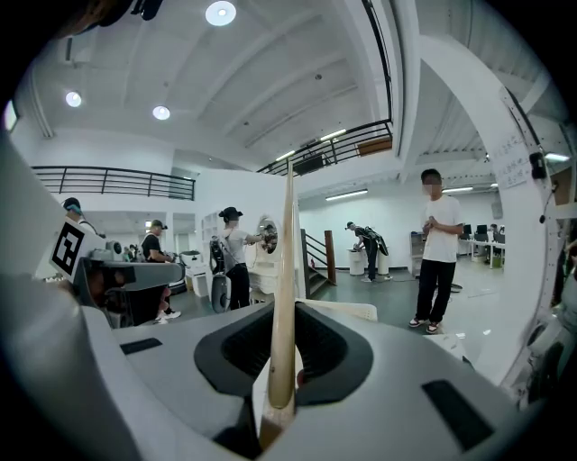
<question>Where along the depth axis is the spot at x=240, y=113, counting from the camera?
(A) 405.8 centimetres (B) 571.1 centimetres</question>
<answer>A</answer>
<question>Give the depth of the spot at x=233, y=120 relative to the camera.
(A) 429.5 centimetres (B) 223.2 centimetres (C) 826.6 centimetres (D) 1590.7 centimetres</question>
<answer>A</answer>
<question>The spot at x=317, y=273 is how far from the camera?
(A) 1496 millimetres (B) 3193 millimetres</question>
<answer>B</answer>
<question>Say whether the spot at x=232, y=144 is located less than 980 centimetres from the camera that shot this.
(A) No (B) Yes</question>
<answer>B</answer>
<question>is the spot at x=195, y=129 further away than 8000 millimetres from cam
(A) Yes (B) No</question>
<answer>B</answer>
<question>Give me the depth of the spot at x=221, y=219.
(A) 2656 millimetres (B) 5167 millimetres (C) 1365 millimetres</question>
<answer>A</answer>
